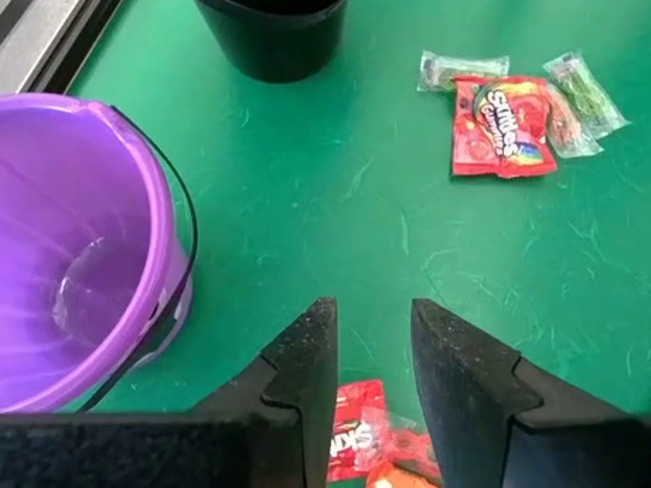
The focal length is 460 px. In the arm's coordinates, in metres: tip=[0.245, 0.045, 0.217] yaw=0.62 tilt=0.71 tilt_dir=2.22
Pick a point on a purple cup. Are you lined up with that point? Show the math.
Purple cup: at (4, 262)
Spot straight below the gripper: (357, 377)
Error right in the picture ≈ -0.234 m
Error up in the picture ≈ 0.070 m
Picture right, in the arm's axes = (cos(yaw), sin(yaw)) = (cos(0.62), sin(0.62)) = (0.814, 0.581)
Picture up, in the arm's axes = (-sin(yaw), cos(yaw)) = (-0.581, 0.814)
Move = error right × picture right + error up × picture up = -0.234 × (0.814, 0.581) + 0.070 × (-0.581, 0.814) = (-0.231, -0.079) m
Goal = tip + move = (0.245, 0.045) + (-0.231, -0.079) = (0.014, -0.034) m
Distance to move = √((-0.231)² + (-0.079)²) = 0.244 m
Lined up (within 0.02 m)? 0.244 ≥ 0.02, so no
